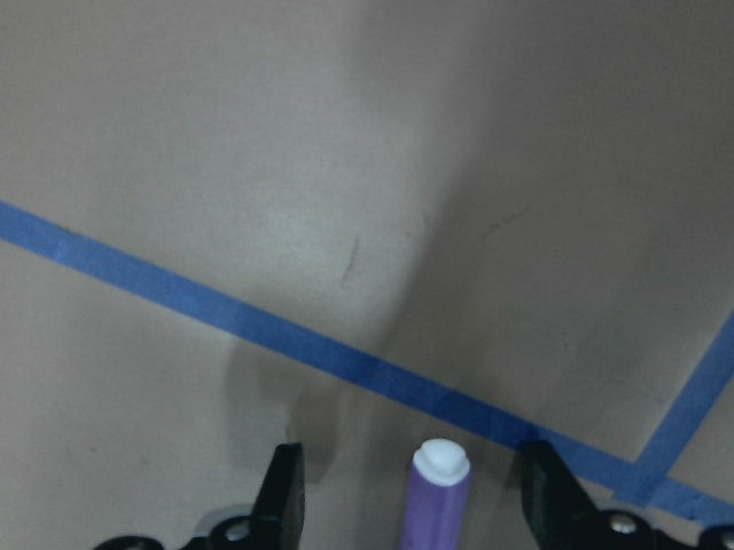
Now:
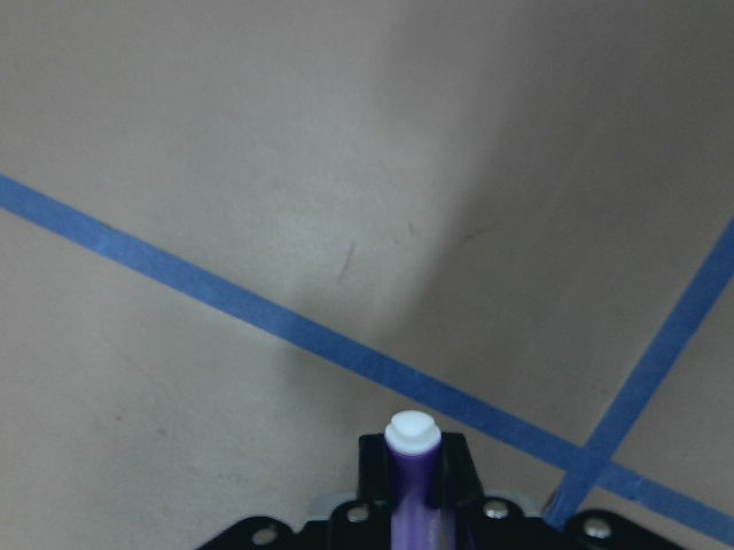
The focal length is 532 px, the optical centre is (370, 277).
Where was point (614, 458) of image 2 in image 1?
[670, 474]
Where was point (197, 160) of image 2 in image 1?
[167, 147]
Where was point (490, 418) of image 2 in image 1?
[524, 435]
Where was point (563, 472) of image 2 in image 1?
[611, 492]
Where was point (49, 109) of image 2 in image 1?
out of view
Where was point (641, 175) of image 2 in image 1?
[702, 143]
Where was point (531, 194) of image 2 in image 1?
[569, 170]
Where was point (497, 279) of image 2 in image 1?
[529, 273]
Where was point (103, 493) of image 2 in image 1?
[85, 533]
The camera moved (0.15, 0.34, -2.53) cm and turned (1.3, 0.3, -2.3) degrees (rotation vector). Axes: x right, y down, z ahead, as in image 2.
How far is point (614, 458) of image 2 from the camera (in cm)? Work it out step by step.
In image 1: (670, 474)
Lens distortion: small
Without the rotation = (670, 474) rotated by (-1.3, -0.3, 2.3) degrees = (661, 499)
Shift in x = 661 - 614 = 47 px
Pixels from centre = 661 - 370 = 291 px
Depth = (focal length * move right - pixels from centre * move ahead) / shift = (532 * 0.15 - 291 * (-2.53)) / 47 = (79.8 - (-736.23)) / 47 = 816.03 / 47 = 17.4 cm
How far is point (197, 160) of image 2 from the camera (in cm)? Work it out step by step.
In image 1: (167, 147)
Lens distortion: small
Without the rotation = (167, 147) rotated by (-1.3, -0.3, 2.3) degrees = (170, 151)
Shift in x = 170 - 197 = -27 px
Pixels from centre = 170 - 370 = -200 px
Depth = (focal length * move right - pixels from centre * move ahead) / shift = (532 * 0.15 - (-200) * (-2.53)) / (-27) = (79.8 - 506) / (-27) = -426.2 / (-27) = 15.8 cm
